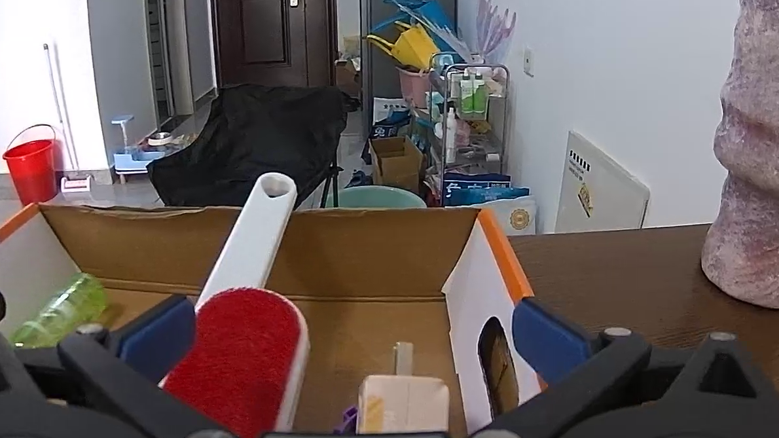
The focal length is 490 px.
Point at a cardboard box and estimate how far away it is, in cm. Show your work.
Position in the image: (395, 157)
Edge pixels: (372, 164), (421, 164)
Apparent size = 421 - 372 = 49 px
Real size: about 21.1 cm
Depth = focal length * real size / apparent size = 490 * 21.1 / 49 = 211.0 cm
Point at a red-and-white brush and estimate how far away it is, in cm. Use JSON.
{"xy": [243, 366], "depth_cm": 18.0}
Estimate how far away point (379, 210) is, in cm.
29.8
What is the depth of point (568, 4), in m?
1.21
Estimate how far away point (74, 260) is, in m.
0.33
